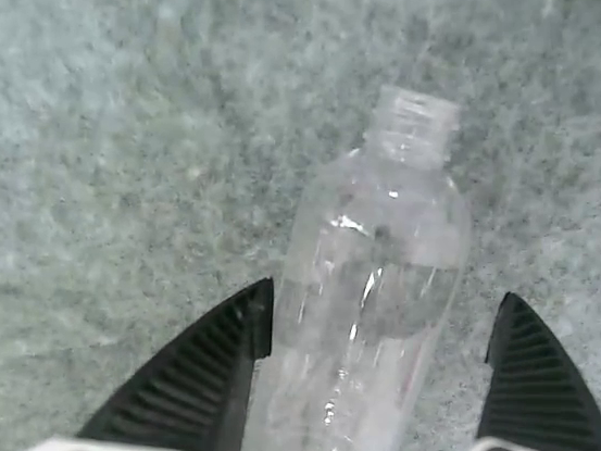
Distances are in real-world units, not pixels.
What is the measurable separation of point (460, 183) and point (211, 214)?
70 mm

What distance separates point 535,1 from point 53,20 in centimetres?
12.2

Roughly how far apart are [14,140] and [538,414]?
5.39 inches

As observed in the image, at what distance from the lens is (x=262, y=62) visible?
128 mm

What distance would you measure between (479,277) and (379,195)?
0.040 meters

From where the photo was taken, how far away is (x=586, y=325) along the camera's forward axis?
147 mm

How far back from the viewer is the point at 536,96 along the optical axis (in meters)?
0.129

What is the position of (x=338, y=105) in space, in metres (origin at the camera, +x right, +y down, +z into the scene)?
(0.010, -0.032, 0.131)

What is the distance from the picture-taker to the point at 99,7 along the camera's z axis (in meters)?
0.124

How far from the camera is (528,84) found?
0.128 meters

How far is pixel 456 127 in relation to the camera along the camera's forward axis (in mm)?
132

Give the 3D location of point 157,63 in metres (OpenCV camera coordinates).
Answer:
(-0.037, -0.041, 0.128)

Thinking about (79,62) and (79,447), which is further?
(79,62)

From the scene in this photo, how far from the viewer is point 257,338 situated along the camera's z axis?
119 millimetres

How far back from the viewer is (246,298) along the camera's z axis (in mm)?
124

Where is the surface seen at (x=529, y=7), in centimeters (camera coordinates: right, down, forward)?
(6.0, -5.7, 12.5)

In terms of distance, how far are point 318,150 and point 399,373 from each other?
0.243 ft

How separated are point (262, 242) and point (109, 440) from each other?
6.7cm

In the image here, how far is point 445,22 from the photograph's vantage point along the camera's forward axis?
125mm

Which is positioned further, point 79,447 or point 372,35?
point 372,35
